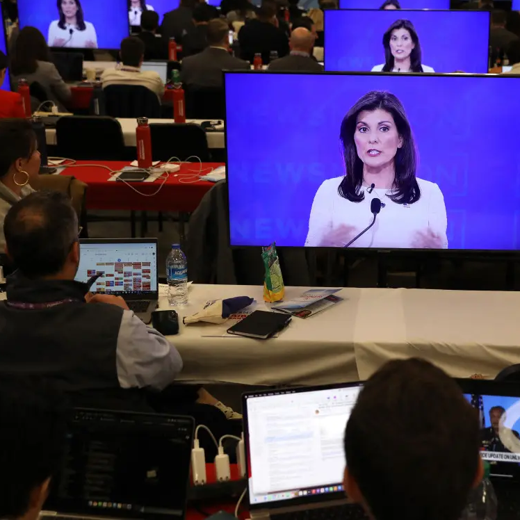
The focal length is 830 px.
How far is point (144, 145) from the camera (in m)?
4.750
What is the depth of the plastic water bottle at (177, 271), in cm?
294.7
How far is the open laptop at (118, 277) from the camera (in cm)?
288.3
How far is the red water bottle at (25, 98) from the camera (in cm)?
557.0
